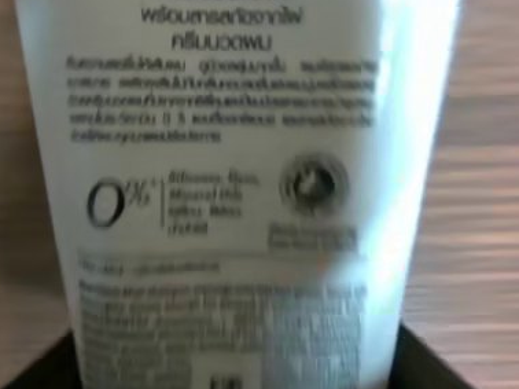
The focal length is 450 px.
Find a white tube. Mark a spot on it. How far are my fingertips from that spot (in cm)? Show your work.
Where the fingertips would meet: at (226, 325), depth ~ 9.5 cm
White tube: at (236, 41), depth ~ 5.4 cm
Ahead = object depth - fingertip depth = 5.4 - 9.5 = -4.1 cm
Right of the fingertips ~ 0.2 cm
Down from the fingertips ~ -4.9 cm
Straight-line distance = sqrt(ahead**2 + right**2 + down**2) = sqrt((-4.1)**2 + 0.2**2 + (-4.9)**2) = 6.4 cm
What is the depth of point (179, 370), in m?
0.06
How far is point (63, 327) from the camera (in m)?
0.11
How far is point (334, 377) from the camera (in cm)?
6.4
